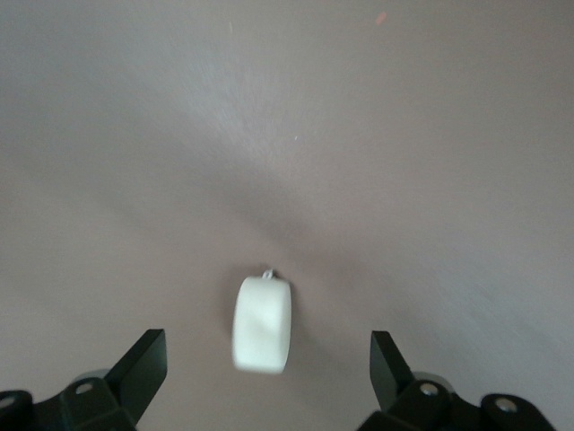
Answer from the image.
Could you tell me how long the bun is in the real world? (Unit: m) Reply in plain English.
0.068 m or so.

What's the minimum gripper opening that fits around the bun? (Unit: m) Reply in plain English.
Probably around 0.040 m.

